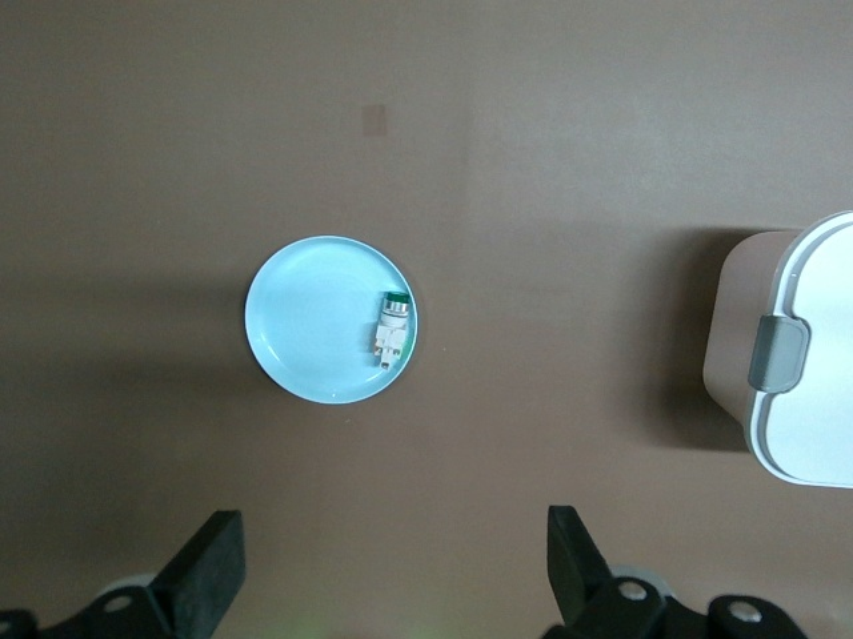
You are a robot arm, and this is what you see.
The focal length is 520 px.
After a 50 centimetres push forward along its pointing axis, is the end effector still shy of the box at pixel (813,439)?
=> nope
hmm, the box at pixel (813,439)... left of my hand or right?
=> Right, I think.
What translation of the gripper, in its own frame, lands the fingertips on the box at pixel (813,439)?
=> It's 34.0 centimetres right, 6.1 centimetres down and 27.3 centimetres forward in the gripper's frame.
